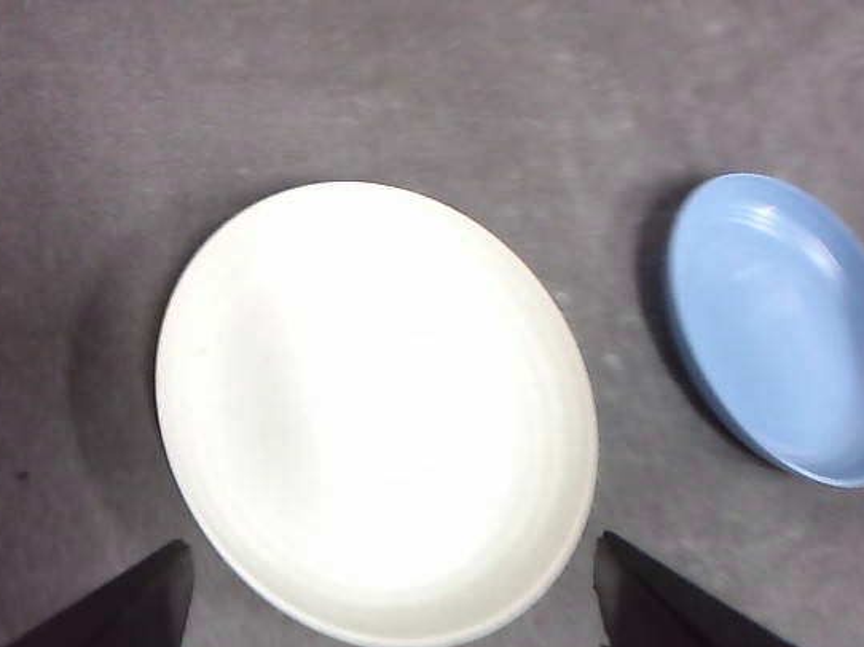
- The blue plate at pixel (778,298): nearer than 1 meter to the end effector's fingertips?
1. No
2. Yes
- 2. Yes
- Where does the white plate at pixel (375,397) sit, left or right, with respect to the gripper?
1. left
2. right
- 1. left
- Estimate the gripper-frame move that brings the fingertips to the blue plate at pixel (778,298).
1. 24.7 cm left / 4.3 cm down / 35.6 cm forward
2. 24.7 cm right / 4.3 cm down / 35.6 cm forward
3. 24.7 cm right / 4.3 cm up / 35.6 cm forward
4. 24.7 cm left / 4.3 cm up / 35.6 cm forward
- 2. 24.7 cm right / 4.3 cm down / 35.6 cm forward
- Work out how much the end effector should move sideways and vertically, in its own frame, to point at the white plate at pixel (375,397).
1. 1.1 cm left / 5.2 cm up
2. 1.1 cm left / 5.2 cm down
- 2. 1.1 cm left / 5.2 cm down
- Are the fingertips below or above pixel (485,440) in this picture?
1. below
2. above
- 1. below
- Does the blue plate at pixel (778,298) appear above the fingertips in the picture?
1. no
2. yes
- 2. yes
